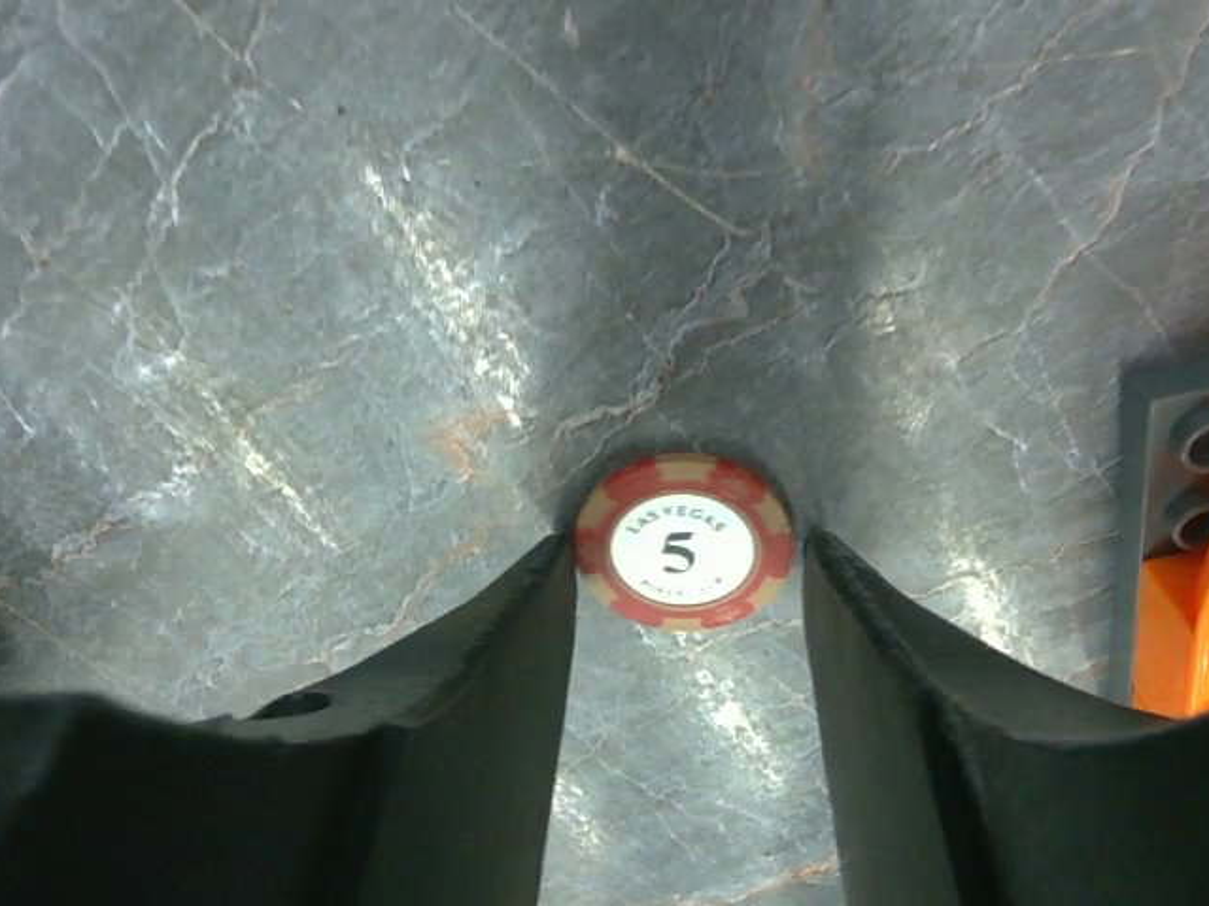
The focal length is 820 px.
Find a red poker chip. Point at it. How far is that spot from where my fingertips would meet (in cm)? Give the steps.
Where the fingertips would meet: at (688, 547), depth ~ 15.0 cm
Red poker chip: at (681, 536), depth ~ 14.4 cm
Ahead = object depth - fingertip depth = 14.4 - 15.0 = -0.6 cm
Right of the fingertips ~ -0.1 cm
Down from the fingertips ~ -0.2 cm
Total distance = sqrt(ahead**2 + right**2 + down**2) = sqrt((-0.6)**2 + (-0.1)**2 + (-0.2)**2) = 0.6 cm
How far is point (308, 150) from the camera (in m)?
0.11
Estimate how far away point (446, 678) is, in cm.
8.2
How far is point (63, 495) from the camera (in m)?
0.15
